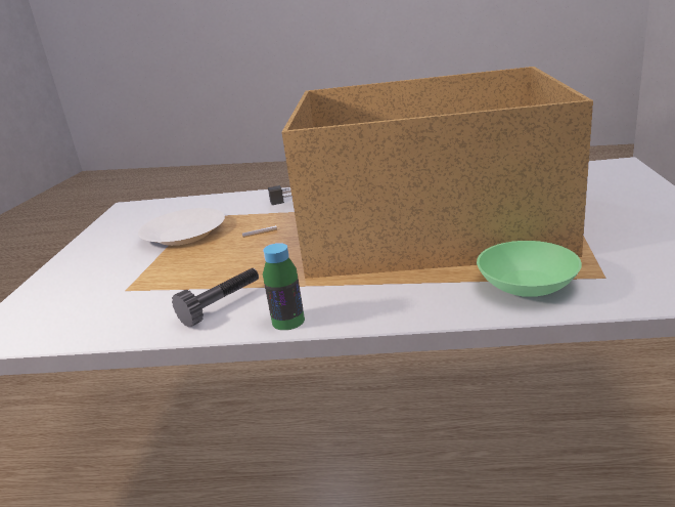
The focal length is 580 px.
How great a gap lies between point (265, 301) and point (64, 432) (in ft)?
3.403

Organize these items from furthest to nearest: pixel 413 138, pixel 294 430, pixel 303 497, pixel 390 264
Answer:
pixel 294 430 → pixel 303 497 → pixel 390 264 → pixel 413 138

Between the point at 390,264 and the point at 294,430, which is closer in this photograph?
the point at 390,264

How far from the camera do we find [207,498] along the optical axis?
1284mm

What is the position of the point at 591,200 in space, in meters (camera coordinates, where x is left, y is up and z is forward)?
(-0.441, 0.092, 1.004)

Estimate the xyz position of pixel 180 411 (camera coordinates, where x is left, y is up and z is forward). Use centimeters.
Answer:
(42.2, -42.3, 156.5)

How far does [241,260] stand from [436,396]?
77.3 centimetres

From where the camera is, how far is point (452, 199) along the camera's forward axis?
0.797m

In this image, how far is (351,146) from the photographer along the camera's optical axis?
30.44 inches

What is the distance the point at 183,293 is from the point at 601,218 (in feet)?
2.162

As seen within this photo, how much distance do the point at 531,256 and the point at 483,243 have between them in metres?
0.068

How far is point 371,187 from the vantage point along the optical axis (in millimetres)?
797

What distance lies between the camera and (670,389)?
141.7cm

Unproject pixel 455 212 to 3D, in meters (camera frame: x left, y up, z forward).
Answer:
(-0.164, 0.057, 0.805)

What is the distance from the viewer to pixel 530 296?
2.398 ft

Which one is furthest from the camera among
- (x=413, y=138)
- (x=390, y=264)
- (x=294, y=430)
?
(x=294, y=430)

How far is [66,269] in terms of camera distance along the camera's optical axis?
0.996m

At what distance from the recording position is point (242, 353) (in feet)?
2.406

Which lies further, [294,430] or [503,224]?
[294,430]

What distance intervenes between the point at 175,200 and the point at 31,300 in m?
0.429

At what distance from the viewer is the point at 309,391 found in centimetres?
157.5

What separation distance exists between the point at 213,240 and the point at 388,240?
0.361m

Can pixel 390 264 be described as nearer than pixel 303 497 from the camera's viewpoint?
Yes
